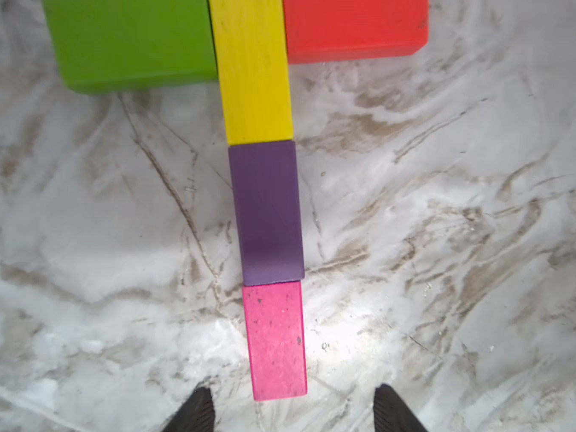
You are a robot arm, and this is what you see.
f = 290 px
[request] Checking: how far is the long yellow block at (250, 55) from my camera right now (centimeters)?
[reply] 12
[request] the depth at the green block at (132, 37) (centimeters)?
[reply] 12
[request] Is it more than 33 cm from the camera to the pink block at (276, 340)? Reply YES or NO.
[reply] NO
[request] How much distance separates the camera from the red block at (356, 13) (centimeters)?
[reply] 12
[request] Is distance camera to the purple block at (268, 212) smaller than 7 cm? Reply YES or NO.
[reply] NO
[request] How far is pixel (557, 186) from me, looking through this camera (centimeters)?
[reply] 16
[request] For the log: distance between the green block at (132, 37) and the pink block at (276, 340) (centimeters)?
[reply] 14
